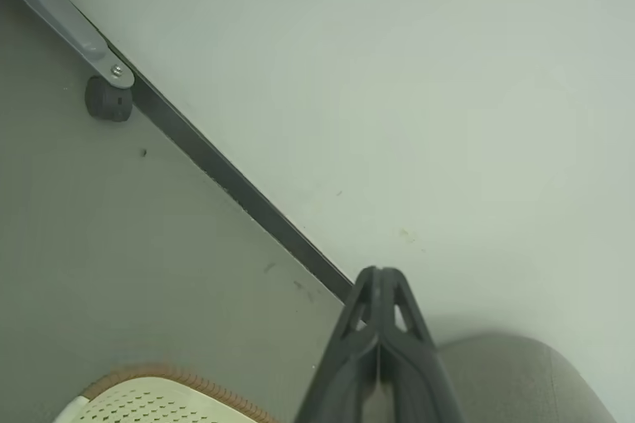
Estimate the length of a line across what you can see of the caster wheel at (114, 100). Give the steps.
Real size ≈ 5.9 cm
Opposite edges: (85, 94), (132, 105)
Apparent size = √((132 − 85)² + (105 − 94)²) = 48 px
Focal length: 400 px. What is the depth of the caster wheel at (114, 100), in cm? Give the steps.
Depth = focal length × real size ÷ apparent size = 400 × 5.9 ÷ 48 = 49.2 cm
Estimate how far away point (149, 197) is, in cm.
53.8
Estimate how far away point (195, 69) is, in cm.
52.9
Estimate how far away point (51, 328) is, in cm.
39.8
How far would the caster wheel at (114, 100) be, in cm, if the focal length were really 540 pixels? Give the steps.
Depth = focal length × real size ÷ apparent size = 540 × 5.9 ÷ 48 = 66.4 cm
